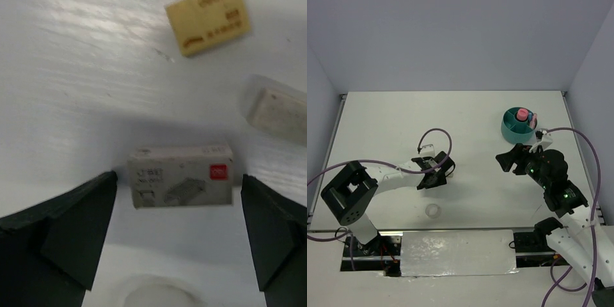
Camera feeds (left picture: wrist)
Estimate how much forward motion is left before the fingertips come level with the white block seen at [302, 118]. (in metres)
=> 0.012 m
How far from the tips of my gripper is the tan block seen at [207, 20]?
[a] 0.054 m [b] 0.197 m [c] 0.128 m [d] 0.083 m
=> [d] 0.083 m
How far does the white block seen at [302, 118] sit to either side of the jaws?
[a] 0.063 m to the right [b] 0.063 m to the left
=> [a] 0.063 m to the right
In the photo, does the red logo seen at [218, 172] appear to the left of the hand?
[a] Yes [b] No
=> [b] No
